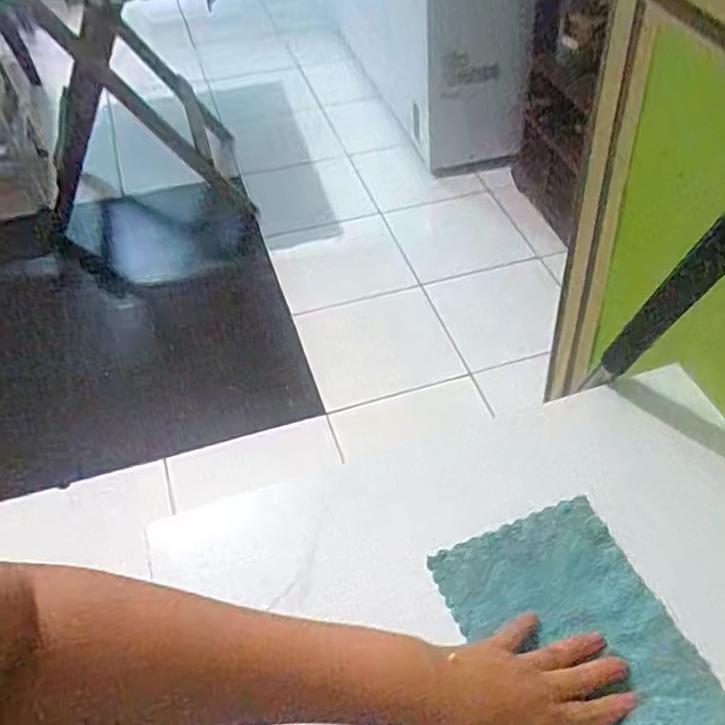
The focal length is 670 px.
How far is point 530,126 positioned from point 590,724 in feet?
7.127

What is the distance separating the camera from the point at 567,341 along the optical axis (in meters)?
0.899

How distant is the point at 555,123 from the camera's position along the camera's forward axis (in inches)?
87.13

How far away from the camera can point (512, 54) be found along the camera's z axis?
2244 mm

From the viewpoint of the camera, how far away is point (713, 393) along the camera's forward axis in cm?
56.1

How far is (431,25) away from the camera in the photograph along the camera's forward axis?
2182 millimetres

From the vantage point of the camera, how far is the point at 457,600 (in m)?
0.490

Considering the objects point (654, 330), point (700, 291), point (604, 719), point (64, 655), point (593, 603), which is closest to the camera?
point (64, 655)

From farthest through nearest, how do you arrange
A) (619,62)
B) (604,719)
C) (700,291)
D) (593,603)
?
(619,62) → (700,291) → (593,603) → (604,719)

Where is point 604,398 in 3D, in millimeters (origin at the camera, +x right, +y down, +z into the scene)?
(237, 36, 627)

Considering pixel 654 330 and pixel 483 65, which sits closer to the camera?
pixel 654 330

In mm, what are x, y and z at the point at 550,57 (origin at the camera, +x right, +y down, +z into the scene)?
(579, -905, 2085)

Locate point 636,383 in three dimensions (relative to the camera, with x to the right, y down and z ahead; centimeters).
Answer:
(26.4, 2.0, 61.7)

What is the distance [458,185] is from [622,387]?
6.125 ft

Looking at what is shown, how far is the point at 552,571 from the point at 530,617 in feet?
0.147

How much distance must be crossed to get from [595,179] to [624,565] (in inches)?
17.07

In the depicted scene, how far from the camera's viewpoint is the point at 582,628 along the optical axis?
1.504ft

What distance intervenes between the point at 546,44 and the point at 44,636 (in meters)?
2.163

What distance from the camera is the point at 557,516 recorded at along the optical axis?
1.737ft

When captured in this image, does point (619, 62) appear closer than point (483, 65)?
Yes

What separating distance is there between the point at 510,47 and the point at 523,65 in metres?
0.077

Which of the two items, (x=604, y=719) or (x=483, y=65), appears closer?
(x=604, y=719)

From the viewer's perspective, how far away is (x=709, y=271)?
509mm
